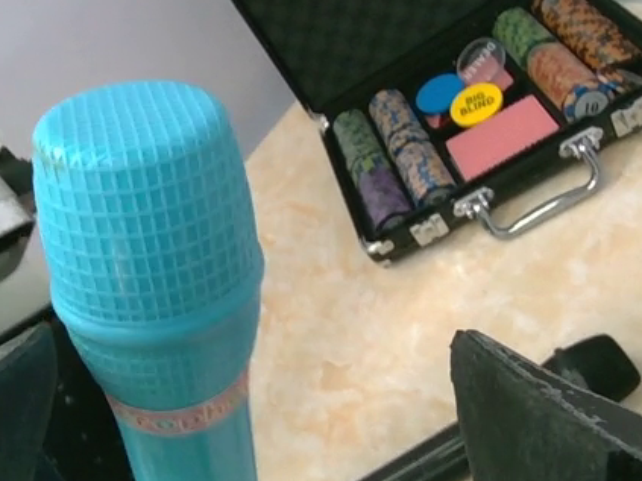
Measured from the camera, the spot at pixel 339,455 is 0.521 meters away.
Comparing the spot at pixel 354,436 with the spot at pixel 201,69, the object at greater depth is the spot at pixel 201,69.
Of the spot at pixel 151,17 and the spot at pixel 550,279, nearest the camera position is the spot at pixel 550,279.
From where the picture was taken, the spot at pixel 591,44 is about 0.595 meters away.
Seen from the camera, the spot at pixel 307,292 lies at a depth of 0.647 meters.
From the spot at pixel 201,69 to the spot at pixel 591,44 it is 0.451 meters.
